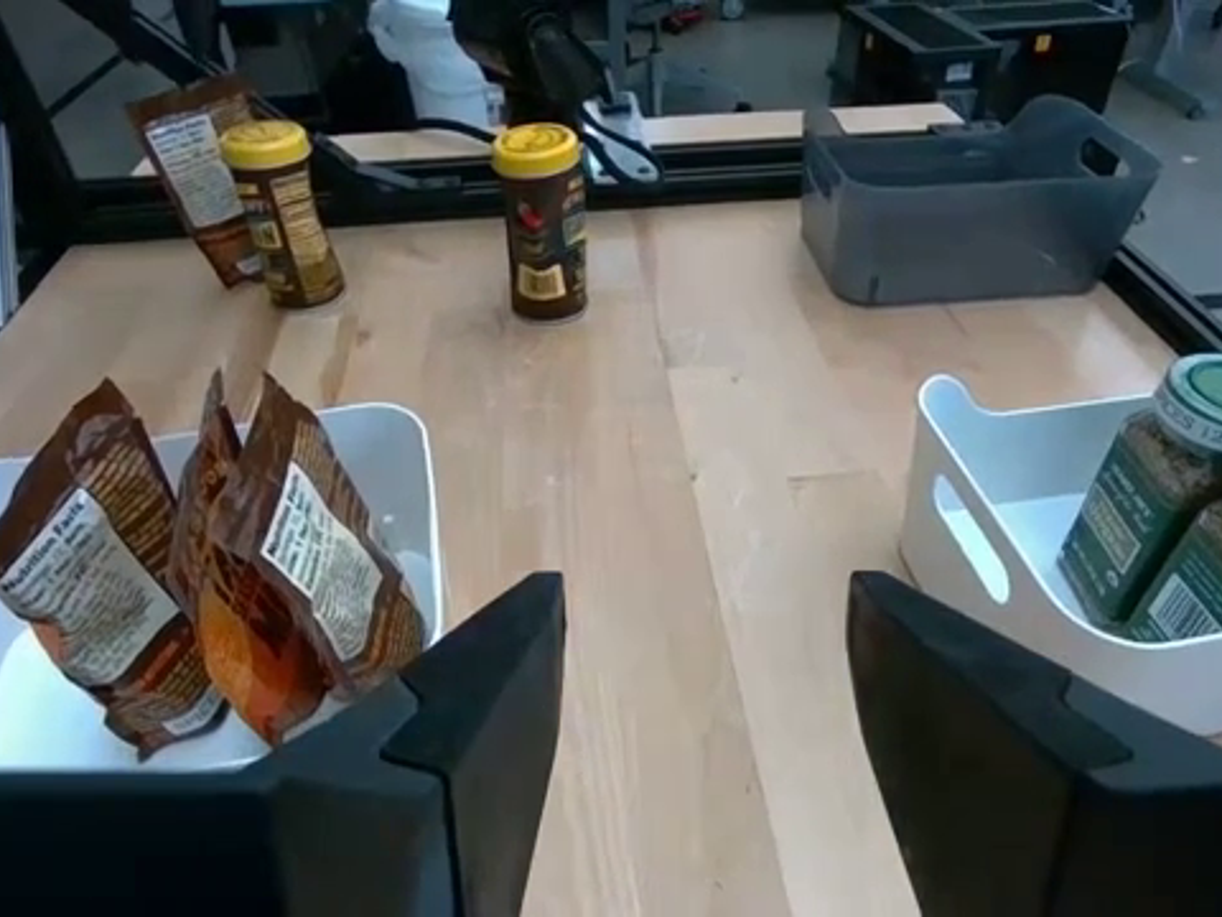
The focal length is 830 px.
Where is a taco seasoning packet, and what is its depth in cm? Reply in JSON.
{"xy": [294, 510], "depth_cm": 25.2}
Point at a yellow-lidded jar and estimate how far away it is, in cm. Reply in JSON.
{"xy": [263, 143], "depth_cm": 46.5}
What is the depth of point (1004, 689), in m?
0.07
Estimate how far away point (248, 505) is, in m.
0.24
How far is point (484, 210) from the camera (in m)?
0.63
